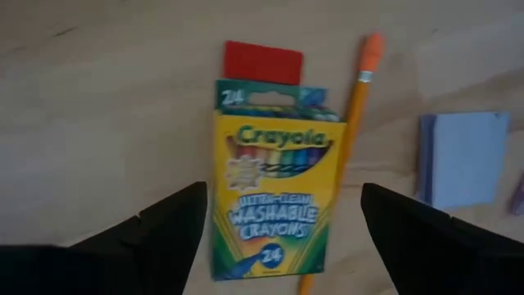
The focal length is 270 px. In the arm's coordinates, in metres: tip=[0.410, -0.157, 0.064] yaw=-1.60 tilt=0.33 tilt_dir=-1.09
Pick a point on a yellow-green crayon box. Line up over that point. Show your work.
Yellow-green crayon box: pixel (275, 150)
Going straight down, the gripper lands at: (262, 172)
Offset right in the image ≈ 0.008 m
Offset up in the image ≈ 0.012 m
Image right, in the arm's axes = (cos(yaw), sin(yaw)) = (cos(-1.60), sin(-1.60)) = (-0.029, -1.000)
Image up, in the arm's axes = (-sin(yaw), cos(yaw)) = (1.000, -0.029)
Move = offset right × image right + offset up × image up = 0.008 × (-0.029, -1.000) + 0.012 × (1.000, -0.029) = (0.012, -0.008) m
Target = tip + move = (0.410, -0.157) + (0.012, -0.008) = (0.422, -0.165) m
Distance to move = √(0.012² + (-0.008)²) = 0.014 m
Already lined up (within 0.02 m)? 0.014 < 0.02, so yes
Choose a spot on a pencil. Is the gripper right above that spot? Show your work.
Pencil: pixel (375, 43)
Going straight down, the gripper lands at: (262, 172)
Offset right in the image ≈ 0.081 m
Offset up in the image ≈ 0.074 m
Image right, in the arm's axes = (cos(yaw), sin(yaw)) = (cos(-1.60), sin(-1.60)) = (-0.029, -1.000)
Image up, in the arm's axes = (-sin(yaw), cos(yaw)) = (1.000, -0.029)
Move = offset right × image right + offset up × image up = 0.081 × (-0.029, -1.000) + 0.074 × (1.000, -0.029) = (0.072, -0.083) m
Target = tip + move = (0.410, -0.157) + (0.072, -0.083) = (0.482, -0.240) m
Distance to move = √(0.072² + (-0.083)²) = 0.110 m
Lined up (within 0.02 m)? 0.110 ≥ 0.02, so no
